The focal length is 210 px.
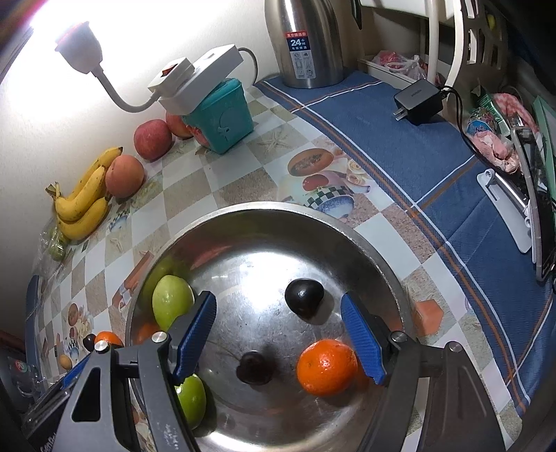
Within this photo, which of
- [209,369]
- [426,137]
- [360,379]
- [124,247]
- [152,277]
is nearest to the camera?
[360,379]

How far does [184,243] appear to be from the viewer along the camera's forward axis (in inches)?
7.22

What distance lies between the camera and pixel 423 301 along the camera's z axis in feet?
0.45

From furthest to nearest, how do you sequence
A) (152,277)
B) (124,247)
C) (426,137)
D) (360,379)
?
1. (124,247)
2. (426,137)
3. (152,277)
4. (360,379)

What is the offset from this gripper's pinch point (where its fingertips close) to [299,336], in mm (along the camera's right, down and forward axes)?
(16, 39, 24)

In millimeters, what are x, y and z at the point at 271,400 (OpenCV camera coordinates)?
(-5, 127, 133)

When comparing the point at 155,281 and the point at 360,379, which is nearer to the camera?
the point at 360,379

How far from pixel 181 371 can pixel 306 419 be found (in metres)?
0.12

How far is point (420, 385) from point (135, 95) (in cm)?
57.1

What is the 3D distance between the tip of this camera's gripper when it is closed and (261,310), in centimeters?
4.8

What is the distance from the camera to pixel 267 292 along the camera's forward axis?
17.5 centimetres

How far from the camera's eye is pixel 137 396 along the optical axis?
0.12m

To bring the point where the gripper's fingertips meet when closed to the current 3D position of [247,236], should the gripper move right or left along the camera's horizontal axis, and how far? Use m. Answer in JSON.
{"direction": "left", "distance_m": 0.027}

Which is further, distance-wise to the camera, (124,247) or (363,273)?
(124,247)

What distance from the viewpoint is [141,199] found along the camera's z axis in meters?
0.28

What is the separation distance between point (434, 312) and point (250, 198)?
206mm

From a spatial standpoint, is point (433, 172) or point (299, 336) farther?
point (433, 172)

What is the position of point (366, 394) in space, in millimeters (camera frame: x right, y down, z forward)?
(65, 112, 114)

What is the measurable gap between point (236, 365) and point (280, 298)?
0.07 metres

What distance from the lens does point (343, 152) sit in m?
0.22

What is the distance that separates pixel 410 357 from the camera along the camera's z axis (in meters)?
0.06

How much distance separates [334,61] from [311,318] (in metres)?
0.41

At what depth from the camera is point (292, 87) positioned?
330mm

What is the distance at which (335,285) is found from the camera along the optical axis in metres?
0.16

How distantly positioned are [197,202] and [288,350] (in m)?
0.19

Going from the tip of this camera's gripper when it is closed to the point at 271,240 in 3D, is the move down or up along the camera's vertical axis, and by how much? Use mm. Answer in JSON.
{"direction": "up", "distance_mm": 35}

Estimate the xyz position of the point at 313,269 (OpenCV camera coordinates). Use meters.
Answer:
(0.030, 0.025, 0.172)
